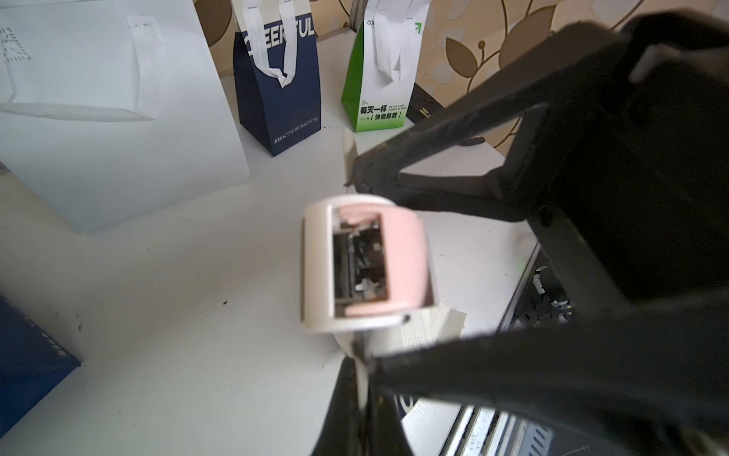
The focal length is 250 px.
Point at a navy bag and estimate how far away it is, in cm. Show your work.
Position in the image: (279, 113)
Edges: (234, 79), (318, 72)
Apparent size = √((318 − 234)² + (79 − 72)²) = 84 px
Physical size ≈ 13.1 cm
Distance from the camera = focal length × physical size ÷ apparent size = 250 × 13.1 ÷ 84 = 39.0 cm
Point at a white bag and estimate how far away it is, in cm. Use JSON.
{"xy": [120, 140], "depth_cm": 30.7}
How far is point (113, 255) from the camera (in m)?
0.34
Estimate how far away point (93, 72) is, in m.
0.27
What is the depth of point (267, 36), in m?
0.35
